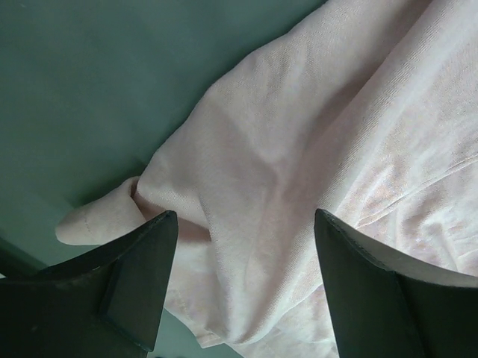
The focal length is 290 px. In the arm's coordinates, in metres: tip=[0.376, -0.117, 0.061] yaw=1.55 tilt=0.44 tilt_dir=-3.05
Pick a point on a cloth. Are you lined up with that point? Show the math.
Cloth: at (347, 118)
Going straight down, the gripper lands at: (247, 195)
Error right in the picture ~ 0.051 m
Error up in the picture ~ 0.046 m
Picture right, in the arm's axes = (cos(yaw), sin(yaw)) = (cos(1.55), sin(1.55)) = (0.021, 1.000)
Picture up, in the arm's axes = (-sin(yaw), cos(yaw)) = (-1.000, 0.021)
Move = error right * picture right + error up * picture up = 0.051 * (0.021, 1.000) + 0.046 * (-1.000, 0.021) = (-0.045, 0.052) m
Target = tip + move = (0.376, -0.117) + (-0.045, 0.052) = (0.331, -0.065) m
Distance to move = sqrt((-0.045)**2 + 0.052**2) = 0.069 m
Lined up (within 0.02 m)? 0.069 >= 0.02, so no
